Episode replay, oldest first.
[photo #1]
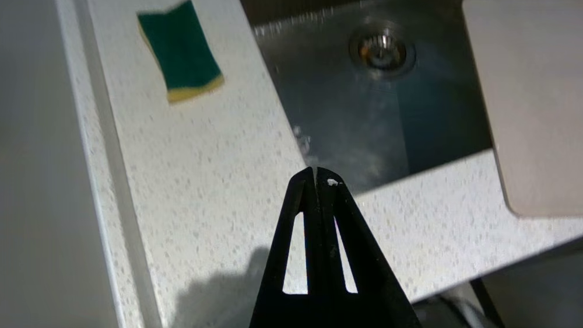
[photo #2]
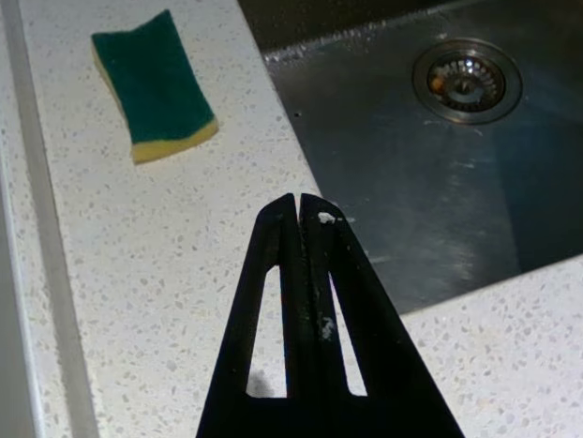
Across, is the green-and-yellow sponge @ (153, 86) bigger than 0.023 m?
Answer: Yes.
